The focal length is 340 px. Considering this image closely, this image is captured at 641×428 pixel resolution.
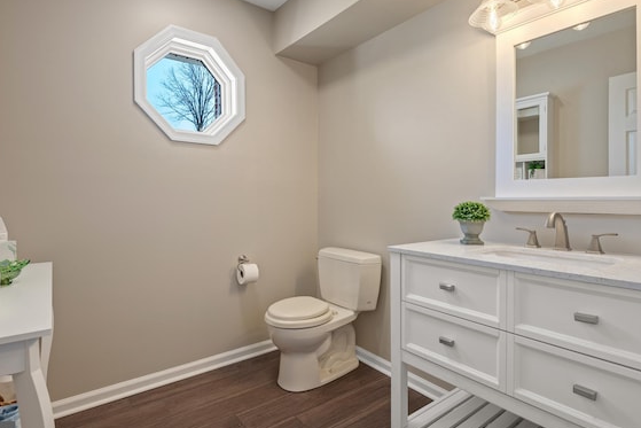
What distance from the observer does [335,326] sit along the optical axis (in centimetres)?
212

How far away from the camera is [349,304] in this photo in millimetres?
2256

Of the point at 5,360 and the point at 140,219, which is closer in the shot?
the point at 5,360

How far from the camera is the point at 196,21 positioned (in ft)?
7.13

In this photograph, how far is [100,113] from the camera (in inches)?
72.9

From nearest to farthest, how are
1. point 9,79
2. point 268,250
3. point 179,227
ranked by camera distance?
point 9,79
point 179,227
point 268,250

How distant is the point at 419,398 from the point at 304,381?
67 centimetres

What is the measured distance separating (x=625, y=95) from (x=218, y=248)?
2.24m

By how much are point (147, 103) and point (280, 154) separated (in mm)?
992

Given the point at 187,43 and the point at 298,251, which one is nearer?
the point at 187,43

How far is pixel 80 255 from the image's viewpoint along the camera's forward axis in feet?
5.99

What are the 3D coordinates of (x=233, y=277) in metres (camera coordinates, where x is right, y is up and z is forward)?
(-0.63, -0.45, 2.40)

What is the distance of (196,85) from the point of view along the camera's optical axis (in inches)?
93.3

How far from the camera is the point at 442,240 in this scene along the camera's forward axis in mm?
1884

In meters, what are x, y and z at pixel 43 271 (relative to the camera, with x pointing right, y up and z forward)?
(-1.26, -0.26, 1.47)

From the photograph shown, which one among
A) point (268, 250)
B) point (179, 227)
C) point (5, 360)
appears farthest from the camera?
point (268, 250)

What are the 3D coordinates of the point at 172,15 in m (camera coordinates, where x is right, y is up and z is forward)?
(-0.95, 1.27, 2.07)

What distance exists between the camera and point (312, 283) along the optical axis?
2852 millimetres

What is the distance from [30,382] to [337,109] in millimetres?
2336

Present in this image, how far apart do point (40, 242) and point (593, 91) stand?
2.70 m

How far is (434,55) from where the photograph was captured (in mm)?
1977

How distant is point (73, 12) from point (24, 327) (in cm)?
177
